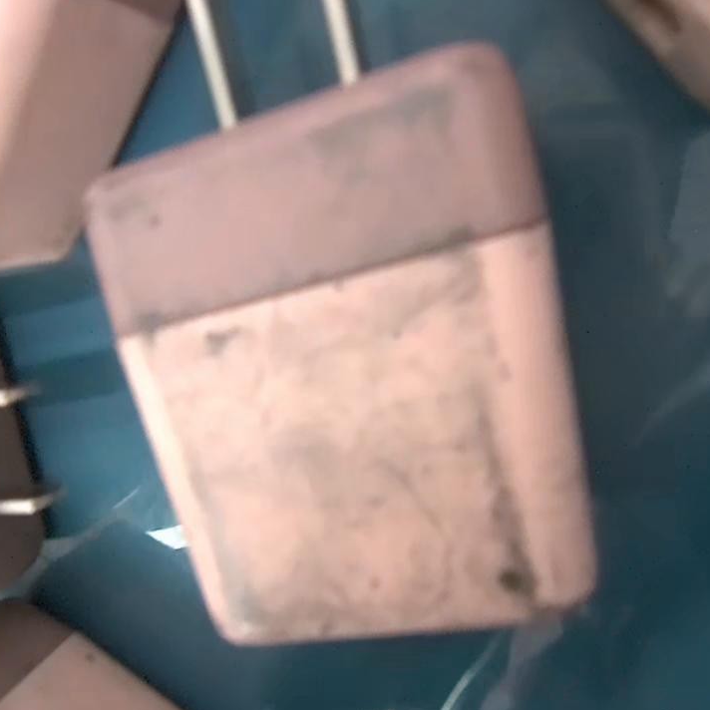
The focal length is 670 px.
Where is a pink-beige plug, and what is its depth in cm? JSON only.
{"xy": [324, 255], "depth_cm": 6.3}
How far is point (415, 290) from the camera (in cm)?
6.2
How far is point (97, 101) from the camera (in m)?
0.079
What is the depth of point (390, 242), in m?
0.061
